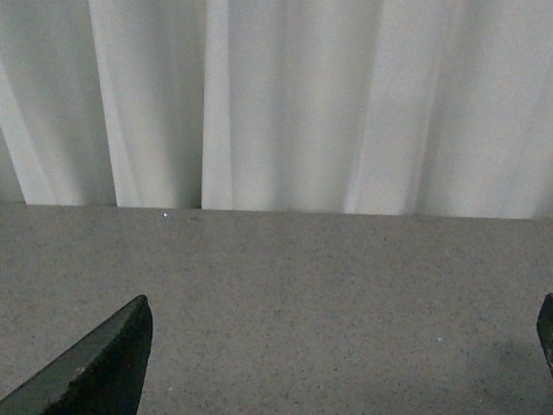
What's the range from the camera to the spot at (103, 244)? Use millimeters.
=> 607 mm
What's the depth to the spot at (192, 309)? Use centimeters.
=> 50.2 cm
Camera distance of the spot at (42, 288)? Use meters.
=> 0.533 m
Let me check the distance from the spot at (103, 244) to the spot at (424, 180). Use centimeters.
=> 44.3 cm
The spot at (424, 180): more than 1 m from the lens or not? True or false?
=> false
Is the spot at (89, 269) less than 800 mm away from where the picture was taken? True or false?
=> true
